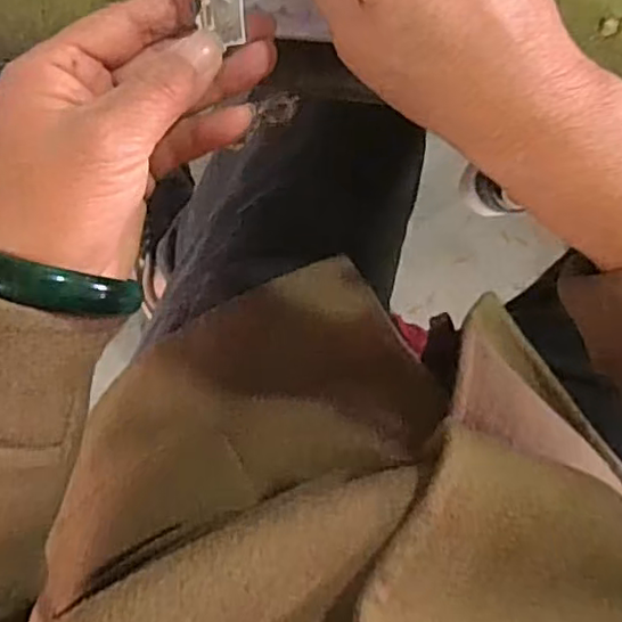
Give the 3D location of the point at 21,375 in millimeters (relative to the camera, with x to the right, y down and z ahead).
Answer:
(-98, 21, 235)

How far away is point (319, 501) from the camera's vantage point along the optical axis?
9.25 inches

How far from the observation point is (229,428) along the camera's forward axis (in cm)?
37.3

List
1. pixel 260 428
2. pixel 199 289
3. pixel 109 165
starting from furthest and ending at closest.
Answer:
pixel 199 289
pixel 260 428
pixel 109 165

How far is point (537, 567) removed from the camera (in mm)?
258

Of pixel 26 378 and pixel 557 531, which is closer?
pixel 26 378

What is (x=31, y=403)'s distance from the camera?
0.800 ft

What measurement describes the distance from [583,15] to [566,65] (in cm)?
10.0

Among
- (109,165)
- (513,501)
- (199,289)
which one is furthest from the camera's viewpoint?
(199,289)

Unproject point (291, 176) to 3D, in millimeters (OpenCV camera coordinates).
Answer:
(-14, -92, 463)

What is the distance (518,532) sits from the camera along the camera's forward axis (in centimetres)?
25.6

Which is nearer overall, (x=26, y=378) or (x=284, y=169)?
(x=26, y=378)

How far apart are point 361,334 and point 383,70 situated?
0.677 feet

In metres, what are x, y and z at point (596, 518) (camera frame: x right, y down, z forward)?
(0.097, 0.069, 0.267)

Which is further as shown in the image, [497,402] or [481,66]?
[497,402]

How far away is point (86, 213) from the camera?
22.1 centimetres

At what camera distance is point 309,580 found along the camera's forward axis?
0.23m

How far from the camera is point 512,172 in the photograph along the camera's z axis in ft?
0.81

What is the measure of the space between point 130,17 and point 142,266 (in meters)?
0.53

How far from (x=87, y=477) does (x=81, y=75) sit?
254mm

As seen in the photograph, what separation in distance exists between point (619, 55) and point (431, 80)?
138 millimetres

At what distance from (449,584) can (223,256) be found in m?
0.27

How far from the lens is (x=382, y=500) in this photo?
9.52 inches
